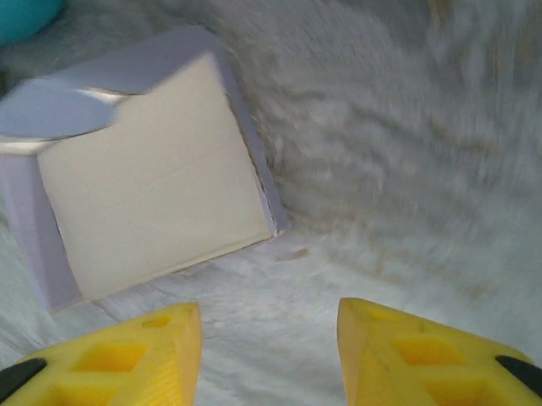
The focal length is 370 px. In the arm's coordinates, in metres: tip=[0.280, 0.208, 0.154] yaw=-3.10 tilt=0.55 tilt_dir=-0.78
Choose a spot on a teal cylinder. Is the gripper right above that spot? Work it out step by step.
Teal cylinder: at (1, 6)
Spot straight below the gripper: (357, 224)
Gap right in the picture ≈ -0.236 m
Gap up in the picture ≈ 0.151 m
Picture right, in the arm's axes = (cos(yaw), sin(yaw)) = (cos(-3.10), sin(-3.10)) = (-0.999, -0.042)
Picture up, in the arm's axes = (-sin(yaw), cos(yaw)) = (0.042, -0.999)
Move = gap right * picture right + gap up * picture up = -0.236 * (-0.999, -0.042) + 0.151 * (0.042, -0.999) = (0.242, -0.141) m
New position = tip + move = (0.280, 0.208) + (0.242, -0.141) = (0.522, 0.067) m
Distance to move = sqrt(0.242^2 + (-0.141)^2) = 0.280 m
Lined up (within 0.02 m)? 0.280 >= 0.02, so no
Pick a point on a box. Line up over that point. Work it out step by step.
Box: at (140, 196)
Spot straight below the gripper: (357, 224)
Gap right in the picture ≈ -0.160 m
Gap up in the picture ≈ 0.014 m
Picture right, in the arm's axes = (cos(yaw), sin(yaw)) = (cos(-3.10), sin(-3.10)) = (-0.999, -0.042)
Picture up, in the arm's axes = (-sin(yaw), cos(yaw)) = (0.042, -0.999)
Move = gap right * picture right + gap up * picture up = -0.160 * (-0.999, -0.042) + 0.014 * (0.042, -0.999) = (0.160, -0.007) m
New position = tip + move = (0.280, 0.208) + (0.160, -0.007) = (0.440, 0.201) m
Distance to move = sqrt(0.160^2 + (-0.007)^2) = 0.160 m
Lined up already (within 0.02 m)? 0.160 >= 0.02, so no
